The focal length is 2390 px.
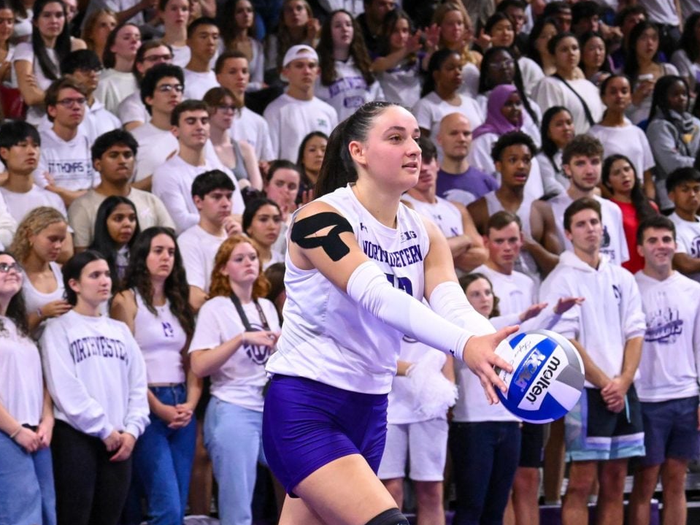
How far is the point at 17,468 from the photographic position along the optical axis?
12.3 m

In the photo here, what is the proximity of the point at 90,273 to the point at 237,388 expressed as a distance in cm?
127

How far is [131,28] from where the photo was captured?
61.0 feet

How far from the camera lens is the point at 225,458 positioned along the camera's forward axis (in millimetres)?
13504

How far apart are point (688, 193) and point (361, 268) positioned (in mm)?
11904

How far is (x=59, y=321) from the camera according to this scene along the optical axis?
1320 cm

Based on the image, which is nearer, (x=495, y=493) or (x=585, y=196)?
(x=495, y=493)

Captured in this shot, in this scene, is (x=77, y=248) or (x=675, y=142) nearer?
(x=77, y=248)

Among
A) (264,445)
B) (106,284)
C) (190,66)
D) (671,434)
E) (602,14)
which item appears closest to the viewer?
(264,445)

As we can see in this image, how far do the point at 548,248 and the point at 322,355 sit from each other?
10.4 meters

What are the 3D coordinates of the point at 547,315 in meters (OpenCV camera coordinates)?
(1.14, 0.30, 13.89)

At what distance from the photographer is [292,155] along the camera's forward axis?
19414 mm

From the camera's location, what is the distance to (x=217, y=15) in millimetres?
21369

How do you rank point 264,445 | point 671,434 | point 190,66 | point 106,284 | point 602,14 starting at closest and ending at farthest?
point 264,445 < point 106,284 < point 671,434 < point 190,66 < point 602,14

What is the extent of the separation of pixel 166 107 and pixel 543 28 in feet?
23.1

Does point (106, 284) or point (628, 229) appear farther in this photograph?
point (628, 229)

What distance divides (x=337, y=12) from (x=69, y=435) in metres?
8.46

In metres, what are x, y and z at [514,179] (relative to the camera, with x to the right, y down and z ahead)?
(1.22, -0.61, 17.75)

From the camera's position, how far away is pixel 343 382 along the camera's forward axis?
7532 mm

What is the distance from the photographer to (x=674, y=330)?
53.3ft

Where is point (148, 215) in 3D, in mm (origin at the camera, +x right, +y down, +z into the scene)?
(-1305, -307, 15497)

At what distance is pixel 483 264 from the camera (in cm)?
1618

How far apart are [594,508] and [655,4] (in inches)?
479
